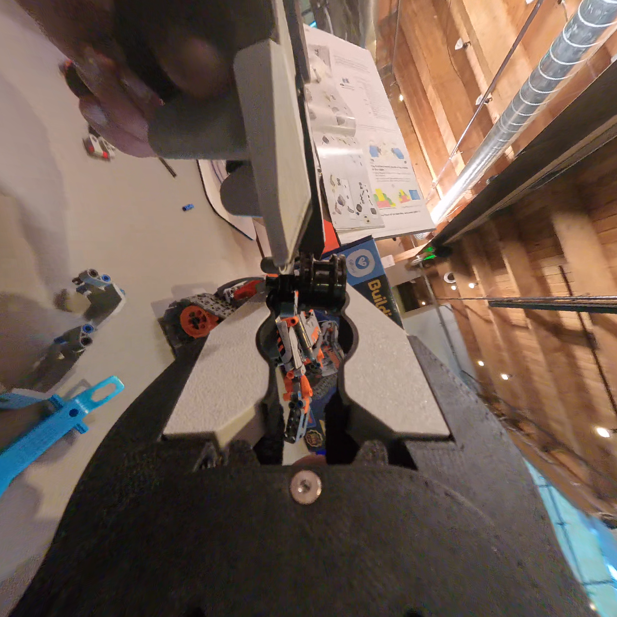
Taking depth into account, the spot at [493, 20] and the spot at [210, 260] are 466 cm apart.
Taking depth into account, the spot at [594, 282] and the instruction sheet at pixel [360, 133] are 374 cm apart.
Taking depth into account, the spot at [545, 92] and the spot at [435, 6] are 377 cm apart.
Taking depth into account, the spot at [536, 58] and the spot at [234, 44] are 446 cm apart.
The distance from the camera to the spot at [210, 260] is 36 cm.
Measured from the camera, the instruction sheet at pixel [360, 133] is 51 cm away.
